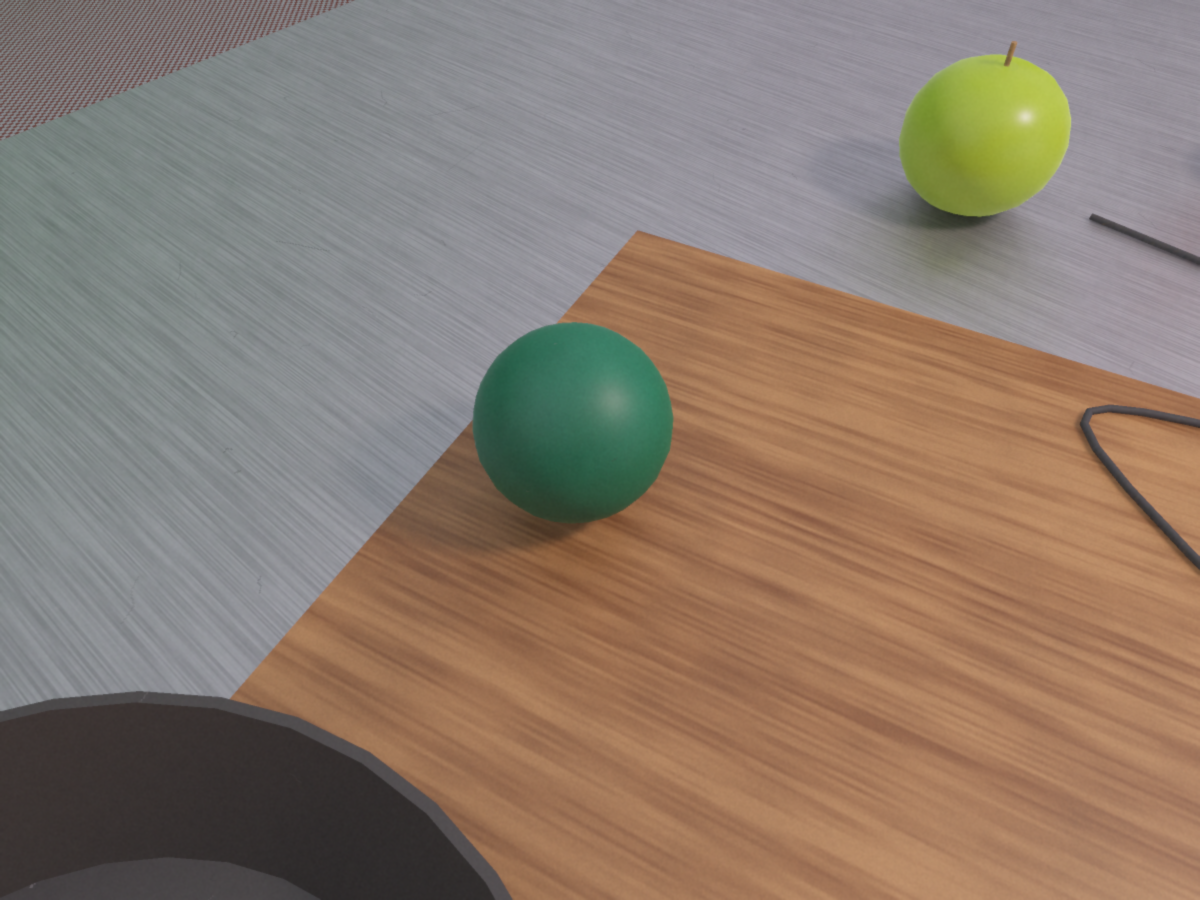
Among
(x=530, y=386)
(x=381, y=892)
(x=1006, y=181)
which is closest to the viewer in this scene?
(x=381, y=892)

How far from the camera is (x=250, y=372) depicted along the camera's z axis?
14.03 inches

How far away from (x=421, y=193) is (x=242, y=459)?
0.185 metres

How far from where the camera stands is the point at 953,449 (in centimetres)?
32.4

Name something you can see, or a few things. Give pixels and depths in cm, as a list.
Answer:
- ball (572, 422): 25.6 cm

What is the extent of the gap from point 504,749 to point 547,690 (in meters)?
0.022

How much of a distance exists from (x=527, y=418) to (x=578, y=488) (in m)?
0.026

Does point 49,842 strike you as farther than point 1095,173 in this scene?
No

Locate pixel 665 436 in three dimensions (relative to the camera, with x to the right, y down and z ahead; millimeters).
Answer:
(21, -4, 275)

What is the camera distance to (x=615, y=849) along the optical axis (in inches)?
9.11

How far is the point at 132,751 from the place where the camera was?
0.711 feet

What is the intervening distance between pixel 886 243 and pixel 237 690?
0.334m

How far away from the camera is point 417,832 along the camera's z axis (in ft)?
0.646

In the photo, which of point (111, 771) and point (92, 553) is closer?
point (111, 771)

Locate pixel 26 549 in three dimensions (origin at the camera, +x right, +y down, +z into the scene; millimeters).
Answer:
(-198, 34, 299)

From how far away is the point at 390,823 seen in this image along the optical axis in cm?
20.1

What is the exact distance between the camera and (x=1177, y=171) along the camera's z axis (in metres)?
0.449

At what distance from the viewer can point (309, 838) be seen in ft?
0.708
